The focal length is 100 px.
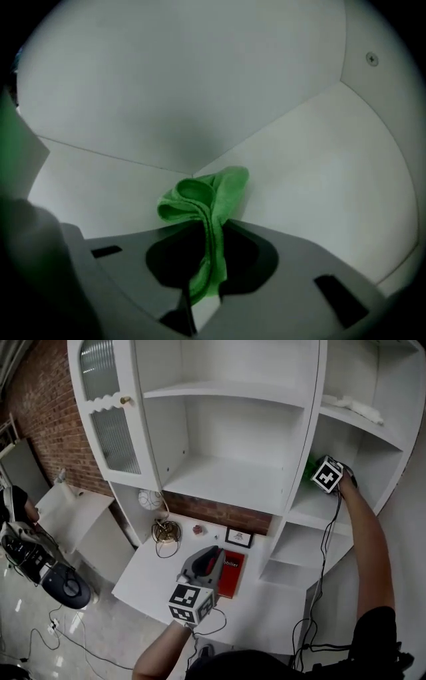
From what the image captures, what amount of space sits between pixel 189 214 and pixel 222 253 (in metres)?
0.06

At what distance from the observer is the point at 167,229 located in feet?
0.23

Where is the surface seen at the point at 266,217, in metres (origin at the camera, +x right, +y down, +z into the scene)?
(0.058, 0.054, 0.100)

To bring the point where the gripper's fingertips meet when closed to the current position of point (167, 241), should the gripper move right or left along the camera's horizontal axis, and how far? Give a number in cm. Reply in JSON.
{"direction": "left", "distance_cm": 2.3}

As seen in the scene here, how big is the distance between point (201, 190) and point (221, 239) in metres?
0.06

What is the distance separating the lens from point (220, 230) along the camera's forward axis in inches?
3.56

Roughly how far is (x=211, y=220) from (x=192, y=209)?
24 millimetres

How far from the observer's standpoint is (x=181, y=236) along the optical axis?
0.211 feet

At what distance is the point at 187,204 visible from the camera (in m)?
0.10

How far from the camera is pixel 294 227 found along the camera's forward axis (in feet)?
0.26

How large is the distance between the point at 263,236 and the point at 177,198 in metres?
0.09

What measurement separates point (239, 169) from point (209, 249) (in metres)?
0.09

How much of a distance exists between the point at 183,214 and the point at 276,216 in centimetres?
10.2

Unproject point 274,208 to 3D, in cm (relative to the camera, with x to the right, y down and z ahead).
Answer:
(6.6, 4.3, 9.7)

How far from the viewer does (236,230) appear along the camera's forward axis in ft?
0.24

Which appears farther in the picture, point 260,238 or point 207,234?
point 207,234

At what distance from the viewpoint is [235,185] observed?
0.350 ft

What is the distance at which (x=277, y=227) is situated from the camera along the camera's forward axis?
0.09 m

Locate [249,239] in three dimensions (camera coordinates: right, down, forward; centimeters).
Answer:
(2.5, 4.9, 6.1)

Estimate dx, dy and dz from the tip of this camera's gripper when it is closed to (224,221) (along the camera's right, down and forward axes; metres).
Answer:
(0.016, -0.001, -0.013)

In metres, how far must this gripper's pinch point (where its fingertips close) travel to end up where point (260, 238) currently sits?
0.06

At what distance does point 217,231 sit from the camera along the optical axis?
0.09 metres

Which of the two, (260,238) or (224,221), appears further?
(224,221)
